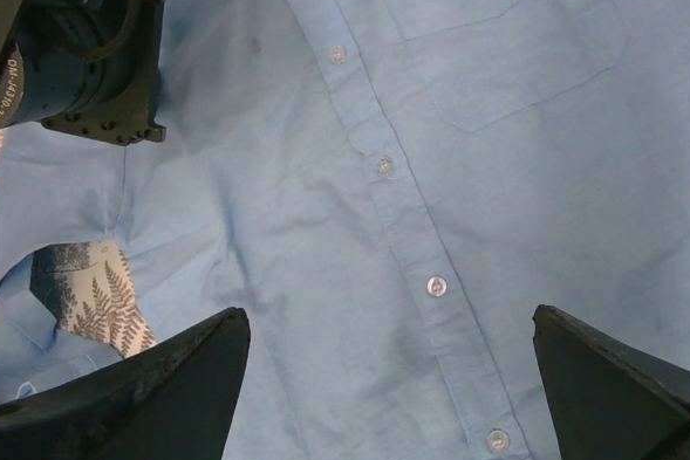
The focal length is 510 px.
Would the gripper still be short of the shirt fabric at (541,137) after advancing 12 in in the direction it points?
no
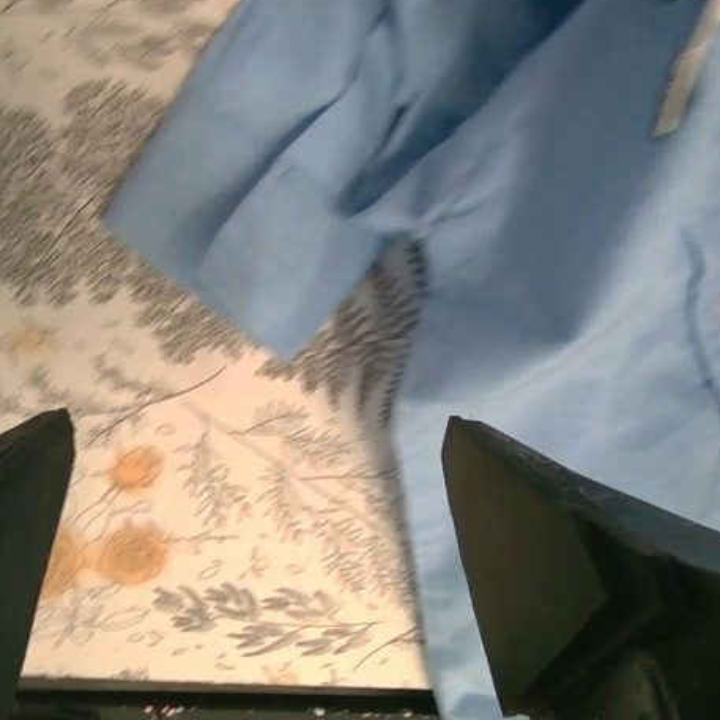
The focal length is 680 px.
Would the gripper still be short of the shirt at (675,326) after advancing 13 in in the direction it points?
no
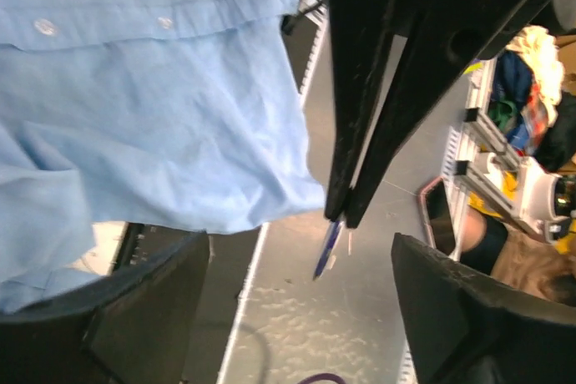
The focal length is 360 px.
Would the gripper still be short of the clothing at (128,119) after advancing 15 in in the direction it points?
no
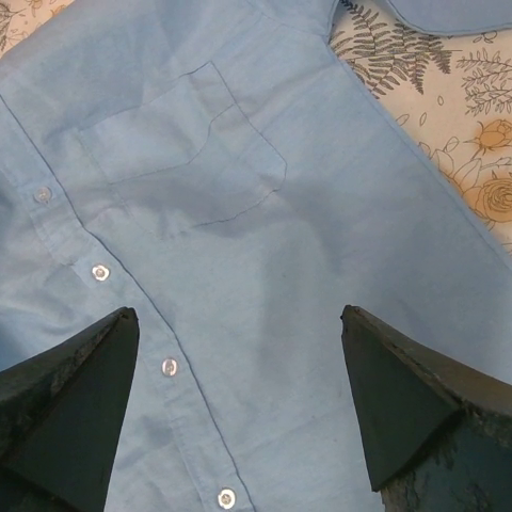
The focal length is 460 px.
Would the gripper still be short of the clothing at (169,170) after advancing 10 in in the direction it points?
no
